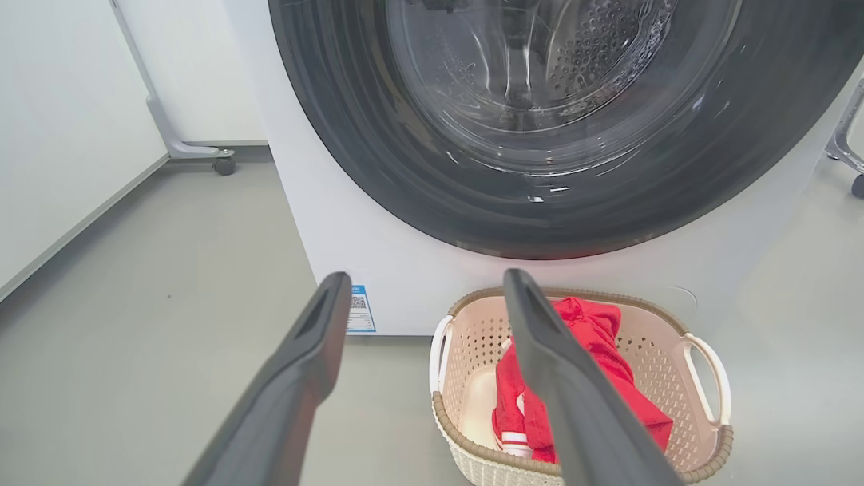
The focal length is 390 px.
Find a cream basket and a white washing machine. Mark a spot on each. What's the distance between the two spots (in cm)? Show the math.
Cream basket: at (657, 342), depth ≈ 42.2 cm
White washing machine: at (508, 59), depth ≈ 37.9 cm
Difference in the image plane ≈ 33.7 cm
Depth difference = 42.2 − 37.9 = 4.3 cm
Straight-line distance = √(difference in the image plane² + depth difference²) = √(33.7² + 4.3²) = 34.0 cm
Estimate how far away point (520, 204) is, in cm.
39.7
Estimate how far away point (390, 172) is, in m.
0.402
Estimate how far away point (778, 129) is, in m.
0.318
